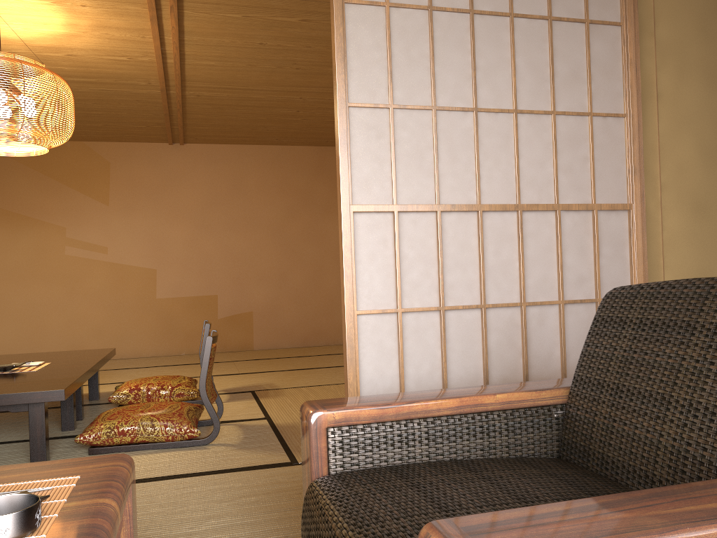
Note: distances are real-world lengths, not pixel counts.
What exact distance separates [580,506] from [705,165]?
6.00 feet

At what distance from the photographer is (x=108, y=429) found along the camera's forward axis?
300cm

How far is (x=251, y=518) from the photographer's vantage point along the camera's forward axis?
2115 mm

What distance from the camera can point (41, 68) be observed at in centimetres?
362

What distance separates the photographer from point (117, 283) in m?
7.15

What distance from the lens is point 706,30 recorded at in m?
2.14

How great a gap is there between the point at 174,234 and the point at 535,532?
7.13 metres

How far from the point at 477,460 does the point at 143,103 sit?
5312 mm

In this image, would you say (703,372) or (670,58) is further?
(670,58)

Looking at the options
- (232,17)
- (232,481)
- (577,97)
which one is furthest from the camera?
(232,17)

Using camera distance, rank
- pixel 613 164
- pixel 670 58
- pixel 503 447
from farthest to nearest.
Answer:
pixel 613 164 > pixel 670 58 > pixel 503 447

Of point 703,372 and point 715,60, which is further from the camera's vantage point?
point 715,60

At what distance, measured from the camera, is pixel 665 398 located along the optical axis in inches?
44.7

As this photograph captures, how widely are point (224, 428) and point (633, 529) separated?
307 centimetres

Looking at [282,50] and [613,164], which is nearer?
[613,164]

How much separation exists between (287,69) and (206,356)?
2.78 m

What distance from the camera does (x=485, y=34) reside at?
10.4 ft

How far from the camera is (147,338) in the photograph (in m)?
7.23

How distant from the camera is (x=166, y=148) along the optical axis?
7.30 metres

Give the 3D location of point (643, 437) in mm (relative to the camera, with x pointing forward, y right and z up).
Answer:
(1156, 531, -290)

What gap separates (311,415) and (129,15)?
349 centimetres

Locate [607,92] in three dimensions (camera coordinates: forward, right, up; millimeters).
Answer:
(3489, 1399, 1060)

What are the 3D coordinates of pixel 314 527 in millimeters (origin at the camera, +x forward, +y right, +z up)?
(1122, -80, -444)
